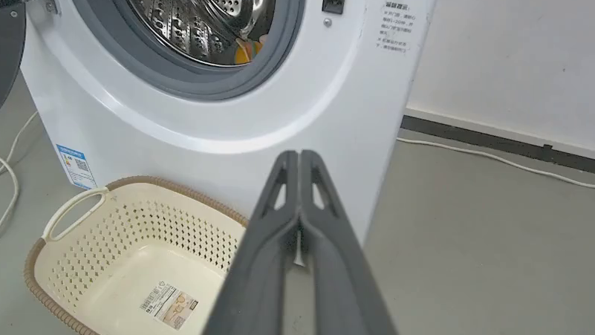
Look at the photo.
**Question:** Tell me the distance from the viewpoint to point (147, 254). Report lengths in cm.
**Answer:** I'd estimate 67.9 centimeters.

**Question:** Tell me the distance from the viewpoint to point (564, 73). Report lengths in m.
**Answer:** Depth: 0.800 meters.

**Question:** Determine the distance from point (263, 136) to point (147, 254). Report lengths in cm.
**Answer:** I'd say 35.4 centimeters.

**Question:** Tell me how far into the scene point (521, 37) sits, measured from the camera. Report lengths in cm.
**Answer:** Approximately 78.3 centimeters.

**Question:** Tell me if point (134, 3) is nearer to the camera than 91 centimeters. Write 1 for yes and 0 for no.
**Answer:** 1

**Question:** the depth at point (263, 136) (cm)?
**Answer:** I'd say 50.5 centimeters.

